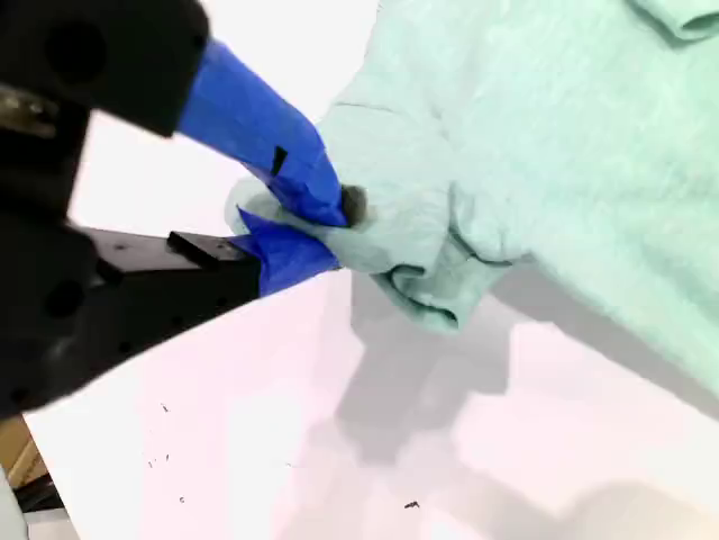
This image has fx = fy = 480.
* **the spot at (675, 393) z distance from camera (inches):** 4.1
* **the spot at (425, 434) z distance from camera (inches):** 5.4
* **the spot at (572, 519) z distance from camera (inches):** 4.3
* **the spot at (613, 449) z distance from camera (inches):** 4.2
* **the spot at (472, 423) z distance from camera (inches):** 5.0
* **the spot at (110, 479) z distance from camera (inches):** 9.6
